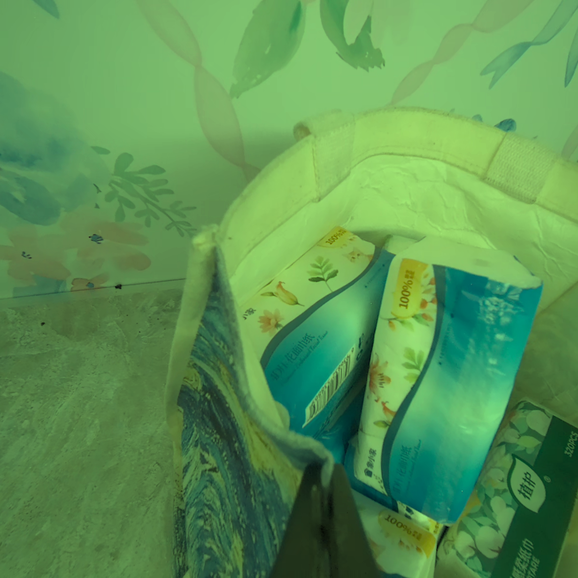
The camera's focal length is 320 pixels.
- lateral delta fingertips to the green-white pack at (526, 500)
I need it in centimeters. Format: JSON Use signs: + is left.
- {"left_cm": -13.6}
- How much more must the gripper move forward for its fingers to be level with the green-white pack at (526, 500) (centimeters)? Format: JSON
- {"value_cm": 7.4}
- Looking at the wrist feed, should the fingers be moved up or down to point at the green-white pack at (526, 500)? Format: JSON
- {"value": "down"}
